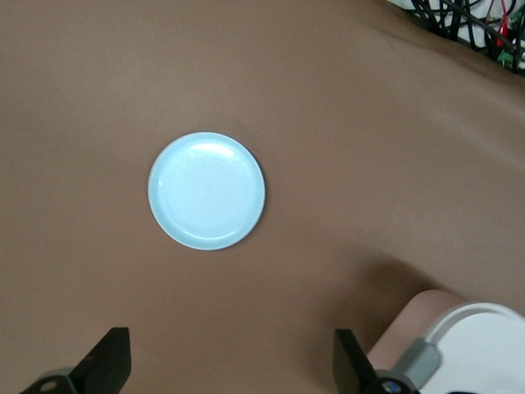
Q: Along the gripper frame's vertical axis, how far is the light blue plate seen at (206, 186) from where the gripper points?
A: It's 3 inches up.
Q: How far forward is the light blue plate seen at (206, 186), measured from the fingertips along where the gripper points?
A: 16 inches along the approach axis.
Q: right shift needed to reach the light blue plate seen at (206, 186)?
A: no
